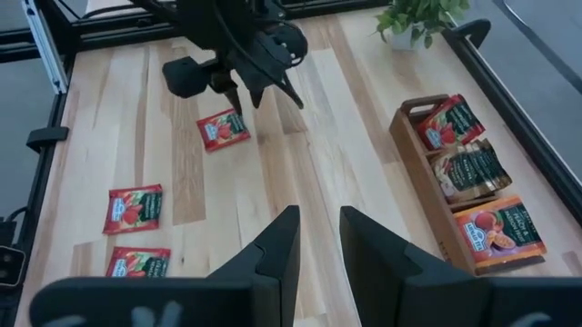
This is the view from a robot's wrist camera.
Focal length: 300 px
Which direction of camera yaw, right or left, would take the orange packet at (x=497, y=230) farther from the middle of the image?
left
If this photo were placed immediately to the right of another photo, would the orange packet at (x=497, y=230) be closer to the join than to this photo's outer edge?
no
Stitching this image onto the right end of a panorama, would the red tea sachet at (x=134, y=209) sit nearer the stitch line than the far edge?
yes
